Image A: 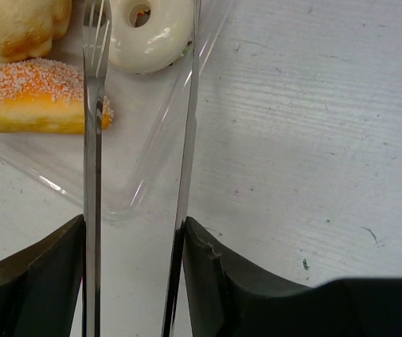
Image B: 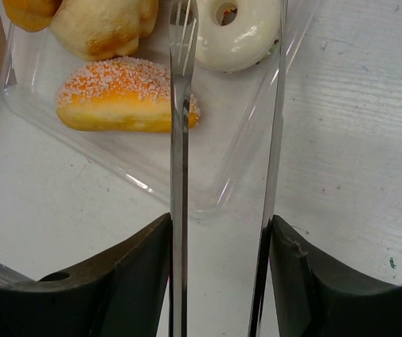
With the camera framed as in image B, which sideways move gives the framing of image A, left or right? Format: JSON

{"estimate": "right"}

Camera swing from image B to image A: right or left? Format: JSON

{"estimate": "right"}

